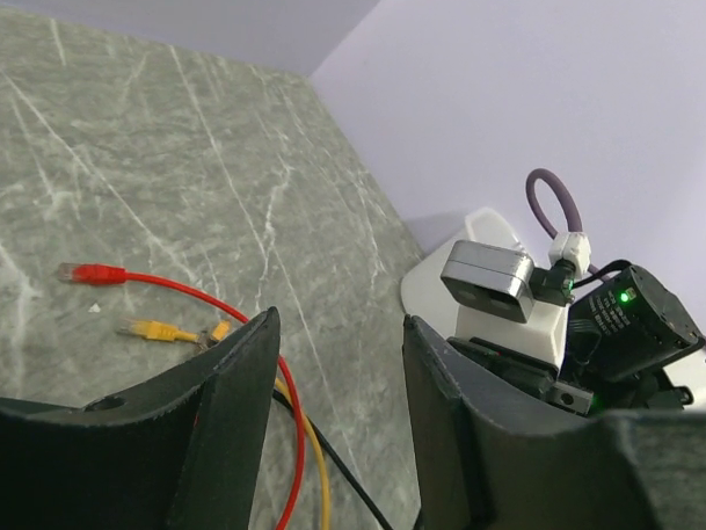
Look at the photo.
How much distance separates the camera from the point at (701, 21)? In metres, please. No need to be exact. 0.62 metres.
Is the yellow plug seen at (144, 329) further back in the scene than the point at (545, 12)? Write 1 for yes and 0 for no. 0
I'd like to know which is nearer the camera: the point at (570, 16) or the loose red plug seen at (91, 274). The loose red plug seen at (91, 274).
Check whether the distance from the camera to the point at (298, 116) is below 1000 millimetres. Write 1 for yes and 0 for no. 1
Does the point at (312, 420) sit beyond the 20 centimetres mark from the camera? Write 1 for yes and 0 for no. 1
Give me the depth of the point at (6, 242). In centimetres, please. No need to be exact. 30 centimetres.
